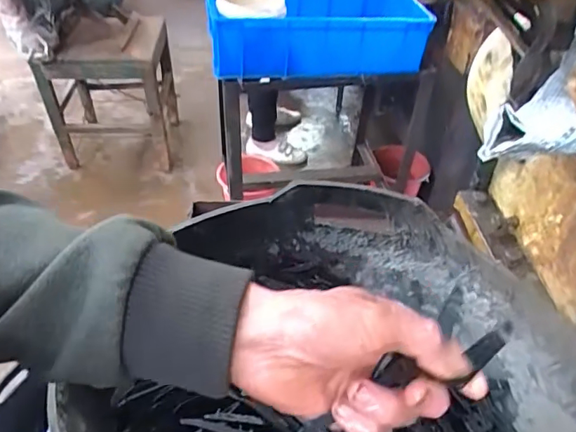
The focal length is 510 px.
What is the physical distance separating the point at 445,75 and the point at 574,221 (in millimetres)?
1206

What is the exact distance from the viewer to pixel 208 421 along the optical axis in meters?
0.433

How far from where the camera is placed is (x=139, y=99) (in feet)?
7.337

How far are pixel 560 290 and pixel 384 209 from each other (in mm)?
236

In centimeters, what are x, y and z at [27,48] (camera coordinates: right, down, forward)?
(-91.0, -58.5, 174.6)

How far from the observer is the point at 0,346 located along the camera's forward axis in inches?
11.19

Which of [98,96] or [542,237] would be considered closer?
[542,237]

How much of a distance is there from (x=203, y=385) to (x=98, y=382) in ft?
0.200

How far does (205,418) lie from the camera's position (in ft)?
1.425

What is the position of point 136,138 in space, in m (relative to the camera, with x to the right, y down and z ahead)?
(-0.598, -0.306, 1.984)

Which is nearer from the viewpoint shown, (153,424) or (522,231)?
(153,424)

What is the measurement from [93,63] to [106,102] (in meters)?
0.649

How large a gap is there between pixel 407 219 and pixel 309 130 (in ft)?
5.776

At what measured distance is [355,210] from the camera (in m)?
0.547

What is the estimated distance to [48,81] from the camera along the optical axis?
1.929 m

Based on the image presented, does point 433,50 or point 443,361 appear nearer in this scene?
point 443,361

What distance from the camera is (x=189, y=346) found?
272 millimetres

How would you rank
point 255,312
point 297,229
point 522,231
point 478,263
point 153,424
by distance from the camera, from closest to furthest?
point 255,312
point 153,424
point 478,263
point 297,229
point 522,231

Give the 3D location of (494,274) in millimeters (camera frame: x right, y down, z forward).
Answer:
(206, 58, 509)

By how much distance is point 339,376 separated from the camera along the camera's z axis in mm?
302

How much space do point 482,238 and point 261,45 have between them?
0.677 m

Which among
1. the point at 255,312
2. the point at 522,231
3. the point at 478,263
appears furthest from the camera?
the point at 522,231

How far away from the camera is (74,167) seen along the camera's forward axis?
7.300 feet
